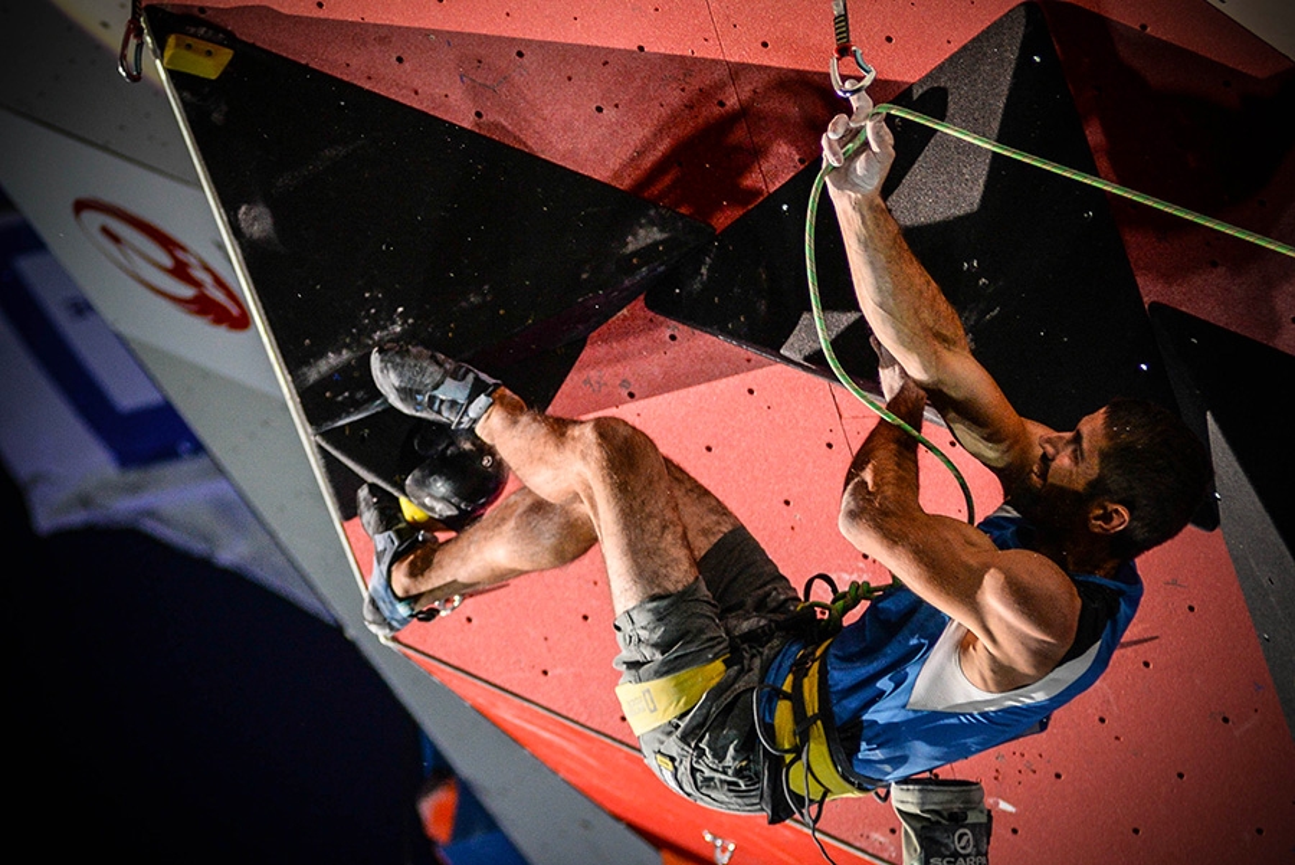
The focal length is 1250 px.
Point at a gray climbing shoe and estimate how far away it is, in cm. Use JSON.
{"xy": [384, 557], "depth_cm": 195.4}
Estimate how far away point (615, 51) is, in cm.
189.4
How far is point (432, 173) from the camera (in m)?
1.972
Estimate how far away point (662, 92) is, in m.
1.880
